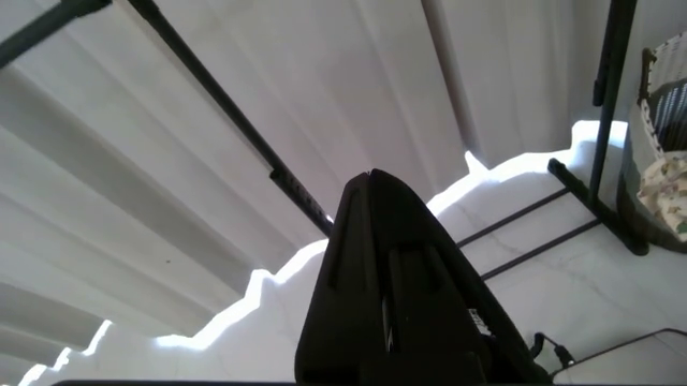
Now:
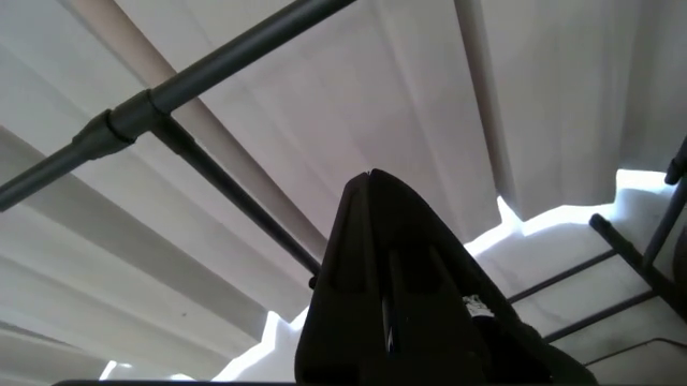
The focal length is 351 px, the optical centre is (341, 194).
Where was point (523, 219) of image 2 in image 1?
[489, 167]
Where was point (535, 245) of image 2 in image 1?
[499, 190]
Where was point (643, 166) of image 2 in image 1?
[593, 114]
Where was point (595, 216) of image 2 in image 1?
[552, 160]
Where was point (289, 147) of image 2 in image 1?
[261, 78]
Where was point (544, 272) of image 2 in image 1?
[505, 212]
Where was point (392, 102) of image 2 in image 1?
[350, 35]
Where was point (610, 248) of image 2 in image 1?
[563, 187]
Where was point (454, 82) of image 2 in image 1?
[405, 18]
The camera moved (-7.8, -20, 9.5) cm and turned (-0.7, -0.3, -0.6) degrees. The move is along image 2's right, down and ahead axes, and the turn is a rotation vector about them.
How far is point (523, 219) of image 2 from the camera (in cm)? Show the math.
Match in image 1: (489, 167)
Lens distortion: small
With the camera's turn undone = (489, 167) rotated by (0.7, 0.3, 0.6) degrees = (492, 164)
Shift in y = 164 - 219 = -55 px
Pixels from centre = 164 - 194 = -30 px
Depth = (focal length * move down - pixels from centre * move ahead) / shift = (351 * (-20) - (-30) * 9.5) / (-55) = (-7020 - (-285)) / (-55) = -6735 / (-55) = 122.5 cm
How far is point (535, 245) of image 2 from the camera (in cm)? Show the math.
Match in image 1: (499, 190)
Lens distortion: small
With the camera's turn undone = (499, 190) rotated by (0.7, 0.3, 0.6) degrees = (501, 187)
Shift in y = 187 - 245 = -58 px
Pixels from centre = 187 - 194 = -7 px
Depth = (focal length * move down - pixels from centre * move ahead) / shift = (351 * (-20) - (-7) * 9.5) / (-58) = (-7020 - (-66.5)) / (-58) = -6953.5 / (-58) = 119.9 cm
